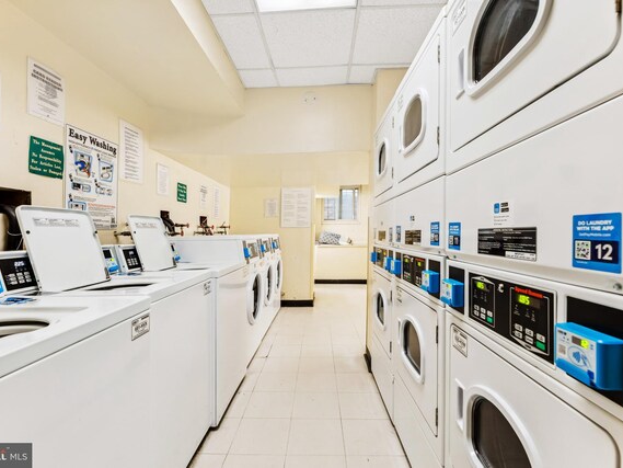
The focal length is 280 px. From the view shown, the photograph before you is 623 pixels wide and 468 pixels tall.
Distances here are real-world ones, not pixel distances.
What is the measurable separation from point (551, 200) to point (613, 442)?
15.7 inches

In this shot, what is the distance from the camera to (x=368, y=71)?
245cm

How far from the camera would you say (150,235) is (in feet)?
6.42

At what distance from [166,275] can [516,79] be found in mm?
1622

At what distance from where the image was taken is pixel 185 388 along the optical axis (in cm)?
125

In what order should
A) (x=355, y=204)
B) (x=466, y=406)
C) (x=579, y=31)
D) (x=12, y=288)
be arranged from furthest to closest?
(x=355, y=204) → (x=12, y=288) → (x=466, y=406) → (x=579, y=31)

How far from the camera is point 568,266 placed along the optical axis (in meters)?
0.50

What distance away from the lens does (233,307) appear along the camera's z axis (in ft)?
6.09

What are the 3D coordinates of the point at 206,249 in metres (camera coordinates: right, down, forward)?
(-0.83, 0.12, 2.15)

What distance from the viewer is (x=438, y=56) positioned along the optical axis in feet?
3.47

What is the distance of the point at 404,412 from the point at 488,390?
0.85 meters

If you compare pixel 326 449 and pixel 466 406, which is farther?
pixel 326 449

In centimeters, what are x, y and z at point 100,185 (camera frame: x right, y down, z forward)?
(-145, -33, 186)

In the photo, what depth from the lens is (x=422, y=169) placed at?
120cm

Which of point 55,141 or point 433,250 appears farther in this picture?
point 55,141

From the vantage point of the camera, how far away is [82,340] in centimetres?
66

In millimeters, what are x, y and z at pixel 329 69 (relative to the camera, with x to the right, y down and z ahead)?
(148, -1431, 2404)

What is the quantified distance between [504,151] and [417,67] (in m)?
0.83

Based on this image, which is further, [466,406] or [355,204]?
[355,204]

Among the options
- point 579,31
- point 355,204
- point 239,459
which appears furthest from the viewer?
point 355,204

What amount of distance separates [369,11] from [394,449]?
2.61 m

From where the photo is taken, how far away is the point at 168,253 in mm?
1997

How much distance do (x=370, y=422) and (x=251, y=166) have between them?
2.62 m
